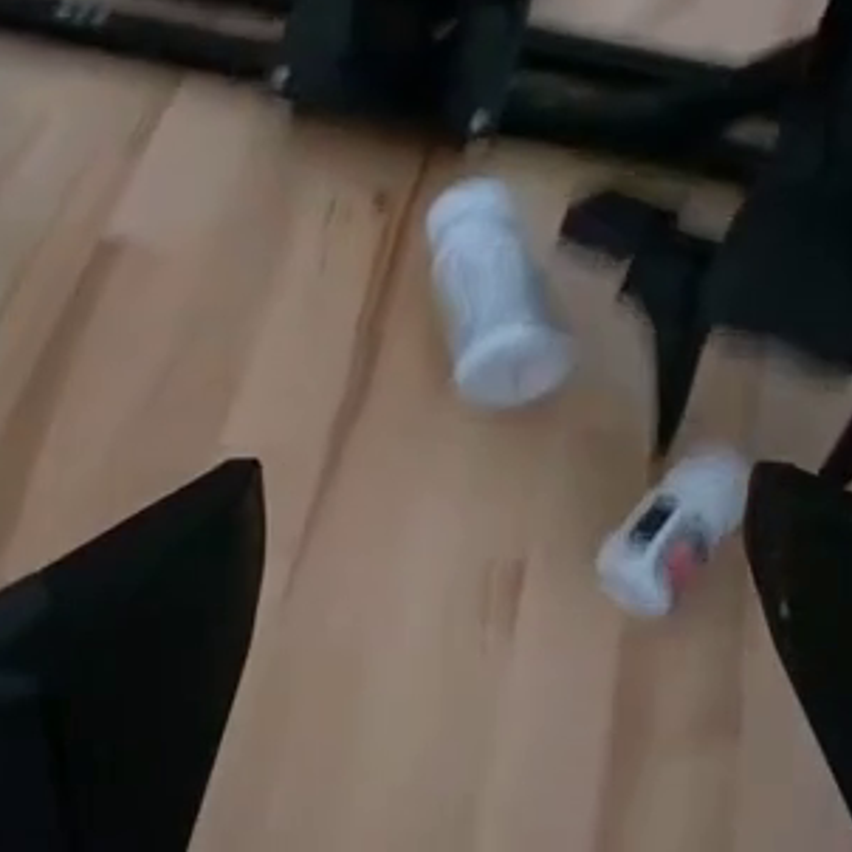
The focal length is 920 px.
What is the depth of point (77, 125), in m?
0.48
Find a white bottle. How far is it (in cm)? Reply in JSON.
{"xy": [509, 345], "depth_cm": 37.3}
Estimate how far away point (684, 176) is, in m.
0.49
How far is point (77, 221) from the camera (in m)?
0.45
